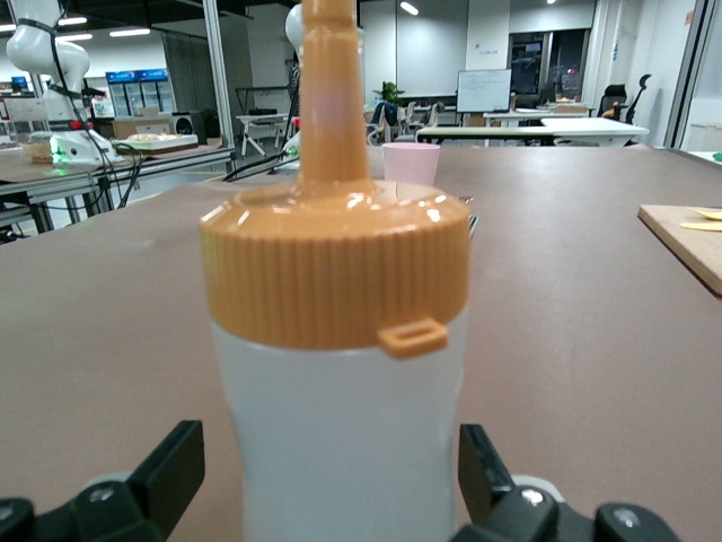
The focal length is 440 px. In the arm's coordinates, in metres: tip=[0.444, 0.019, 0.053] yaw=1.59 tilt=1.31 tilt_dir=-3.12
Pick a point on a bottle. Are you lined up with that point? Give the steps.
Bottle: at (339, 417)
Spot straight below the gripper: below the picture
Error right in the picture ≈ 0.007 m
Error up in the picture ≈ -0.050 m (as if seen from straight overhead; perspective puts the point's pixel above the landing spot)
Picture right, in the arm's axes = (cos(yaw), sin(yaw)) = (cos(1.59), sin(1.59)) = (-0.019, 1.000)
Picture up, in the arm's axes = (-sin(yaw), cos(yaw)) = (-1.000, -0.019)
Move = error right × picture right + error up × picture up = 0.007 × (-0.019, 1.000) + (-0.050) × (-1.000, -0.019) = (0.050, 0.008) m
Target = tip + move = (0.444, 0.019) + (0.050, 0.008) = (0.494, 0.027) m
Length of the move = √(0.050² + 0.008²) = 0.051 m
Lined up (within 0.02 m)? 0.051 ≥ 0.02, so no
